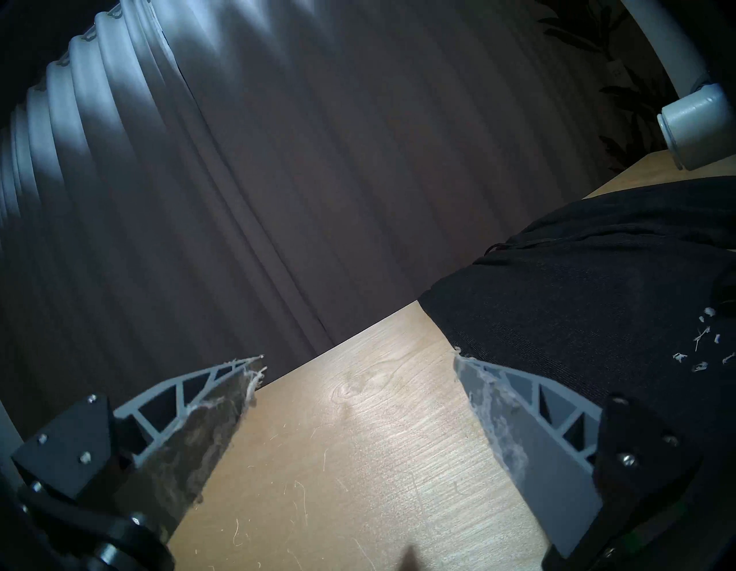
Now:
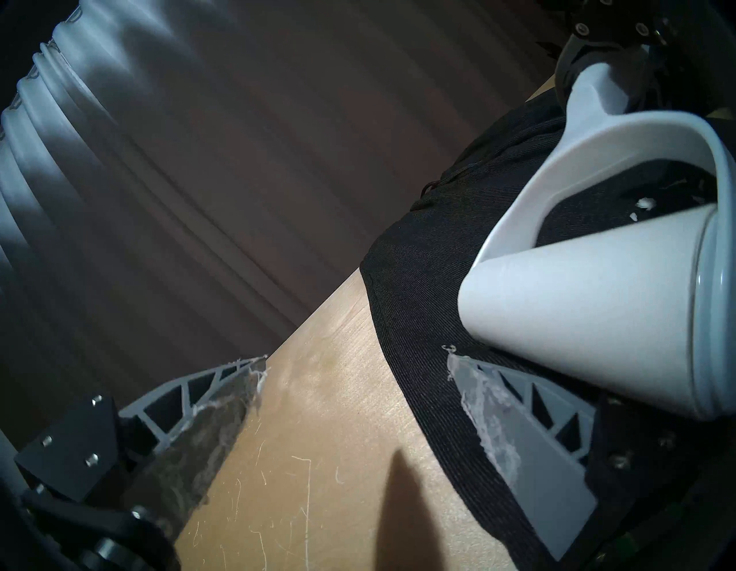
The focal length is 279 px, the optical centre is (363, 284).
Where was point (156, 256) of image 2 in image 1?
[193, 233]
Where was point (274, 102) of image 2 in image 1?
[348, 127]
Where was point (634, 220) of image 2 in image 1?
[701, 321]
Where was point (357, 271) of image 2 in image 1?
[413, 304]
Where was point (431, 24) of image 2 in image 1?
[508, 95]
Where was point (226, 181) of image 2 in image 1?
[284, 185]
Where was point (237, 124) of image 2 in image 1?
[309, 136]
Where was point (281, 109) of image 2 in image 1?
[352, 135]
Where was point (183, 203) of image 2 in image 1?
[237, 192]
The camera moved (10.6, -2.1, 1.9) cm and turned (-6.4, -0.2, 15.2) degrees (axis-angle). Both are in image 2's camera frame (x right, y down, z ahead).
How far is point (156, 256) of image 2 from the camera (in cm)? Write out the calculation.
Same point in image 1: (193, 233)
Lens distortion: too large to triangulate
Estimated depth ~ 104.4 cm
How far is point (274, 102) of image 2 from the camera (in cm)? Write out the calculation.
Same point in image 1: (348, 127)
Lens distortion: too large to triangulate
Estimated depth ~ 101.3 cm
